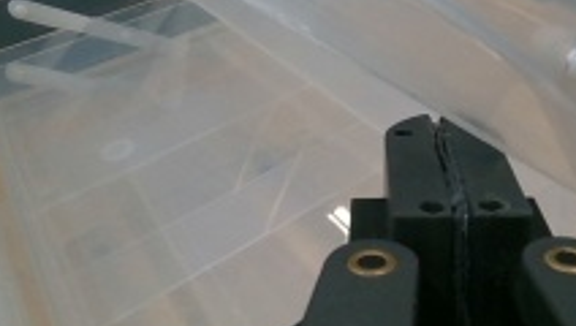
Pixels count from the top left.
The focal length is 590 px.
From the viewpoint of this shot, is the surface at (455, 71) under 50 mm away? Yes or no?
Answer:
no
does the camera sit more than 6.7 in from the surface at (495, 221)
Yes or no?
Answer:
no
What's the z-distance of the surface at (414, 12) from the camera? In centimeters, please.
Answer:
8.7 cm
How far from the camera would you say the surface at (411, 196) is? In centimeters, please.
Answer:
8.4 cm
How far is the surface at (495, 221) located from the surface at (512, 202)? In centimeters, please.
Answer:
0.5 cm
